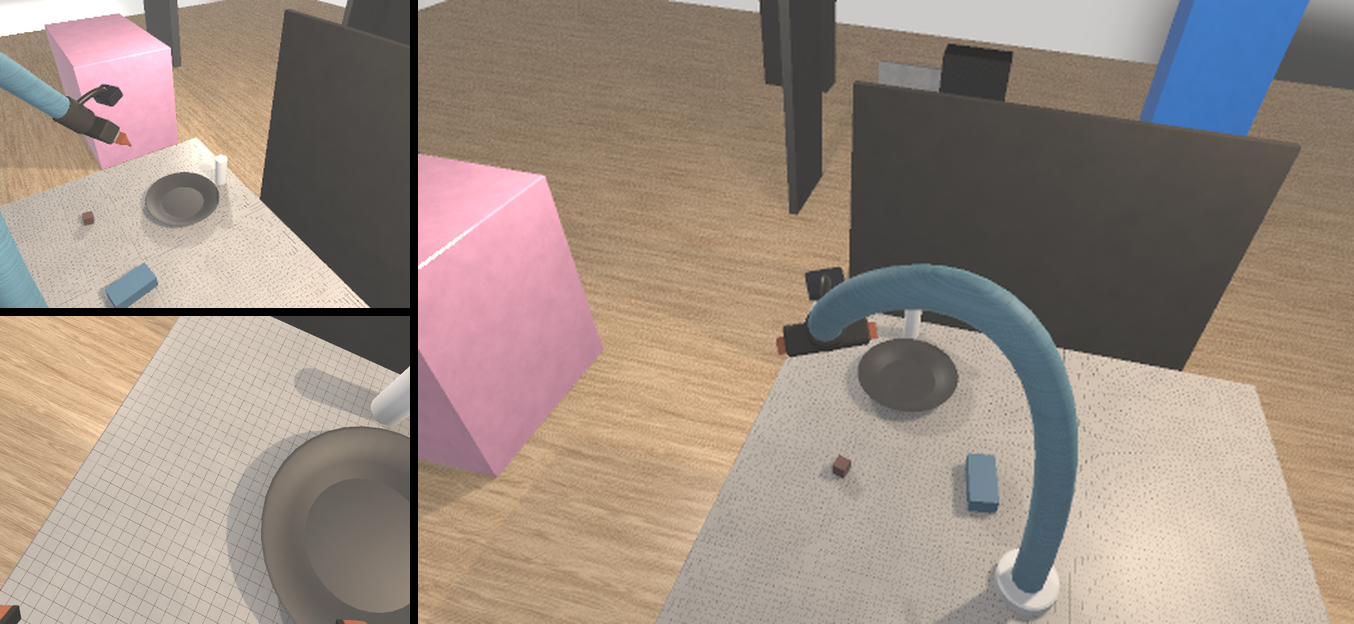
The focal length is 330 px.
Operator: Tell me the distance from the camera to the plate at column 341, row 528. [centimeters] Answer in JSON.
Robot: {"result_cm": 27.5}
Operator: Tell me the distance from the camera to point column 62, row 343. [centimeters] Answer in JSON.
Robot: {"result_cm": 113.2}
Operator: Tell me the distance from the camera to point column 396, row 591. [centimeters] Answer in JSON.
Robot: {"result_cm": 26.2}
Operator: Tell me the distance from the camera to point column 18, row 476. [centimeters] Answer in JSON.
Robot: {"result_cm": 97.8}
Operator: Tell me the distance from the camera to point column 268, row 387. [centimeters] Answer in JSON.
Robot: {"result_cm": 31.6}
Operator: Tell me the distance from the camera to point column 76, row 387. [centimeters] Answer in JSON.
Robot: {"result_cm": 108.5}
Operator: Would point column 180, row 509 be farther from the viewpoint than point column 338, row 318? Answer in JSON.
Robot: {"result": false}
